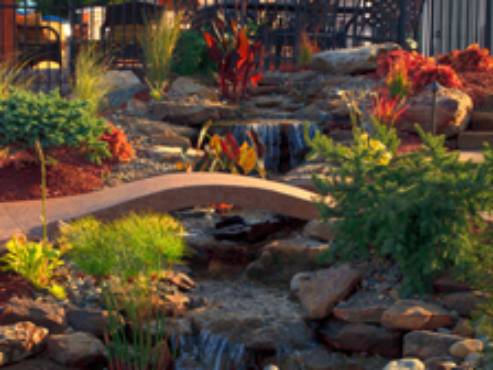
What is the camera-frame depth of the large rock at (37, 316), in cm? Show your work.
Edge pixels: (1, 312), (67, 323)
Real span across the line of sight ≈ 35.0 cm
Span in pixels = √((67 − 1)² + (323 − 312)²) = 67 px
Focal length ≈ 910 px
Distance from the camera = focal length × real span / span in pixels = 910 × 35.0 / 67 = 475.4 cm
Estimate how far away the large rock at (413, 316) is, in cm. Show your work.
Edge pixels: (381, 317), (456, 317)
Real span across the line of sight ≈ 37.4 cm
Span in pixels = 456 − 381 = 75 px
Distance from the camera = focal length × real span / span in pixels = 910 × 37.4 / 75 = 453.8 cm
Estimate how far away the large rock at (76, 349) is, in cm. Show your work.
Edge pixels: (45, 352), (107, 352)
Real span across the line of sight ≈ 31.1 cm
Span in pixels = 107 − 45 = 62 px
Distance from the camera = focal length × real span / span in pixels = 910 × 31.1 / 62 = 456.5 cm
